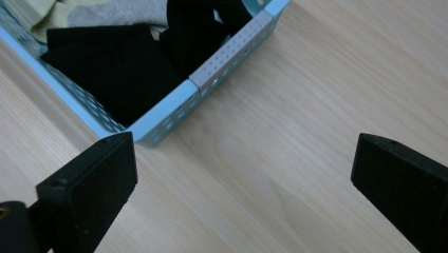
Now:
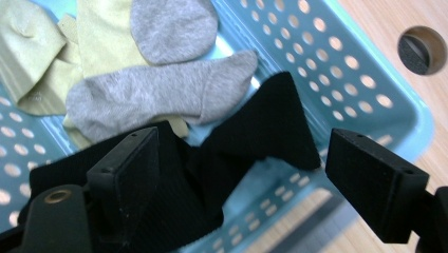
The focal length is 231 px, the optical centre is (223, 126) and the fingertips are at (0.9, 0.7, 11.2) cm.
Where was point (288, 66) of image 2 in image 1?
out of view
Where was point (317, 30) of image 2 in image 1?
out of view
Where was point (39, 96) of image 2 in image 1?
[46, 31]
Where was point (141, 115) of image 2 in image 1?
[124, 22]
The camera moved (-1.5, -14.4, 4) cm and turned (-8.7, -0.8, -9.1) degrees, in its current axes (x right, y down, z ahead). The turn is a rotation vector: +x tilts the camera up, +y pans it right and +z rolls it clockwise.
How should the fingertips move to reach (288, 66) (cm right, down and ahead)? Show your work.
Same point in image 1: out of view, so can't triangulate
Estimated depth ≈ 19.3 cm
Right of the camera = (x − centre x) × depth ÷ focal length = (288 − 223) × 19.3 ÷ 231 = 5.4 cm
Down from the camera = (y − centre y) × depth ÷ focal length = (66 − 126) × 19.3 ÷ 231 = -5.0 cm
From the fingertips = (right, down, depth) − fingertips = (5.4, -5.0, 19.3) − (0.9, 0.7, 11.2) = (4.5, -5.7, 8.1) cm
Would closing now pinch that exact spot? no
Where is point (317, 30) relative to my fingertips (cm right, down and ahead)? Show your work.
Same point in image 1: out of view, so can't triangulate
Estimated depth ≈ 14.4 cm
Right of the camera = (x − centre x) × depth ÷ focal length = (317 − 223) × 14.4 ÷ 231 = 5.9 cm
Down from the camera = (y − centre y) × depth ÷ focal length = (30 − 126) × 14.4 ÷ 231 = -6.0 cm
From the fingertips = (right, down, depth) − fingertips = (5.9, -6.0, 14.4) − (0.9, 0.7, 11.2) = (5.0, -6.7, 3.2) cm
Would closing now pinch that exact spot? no
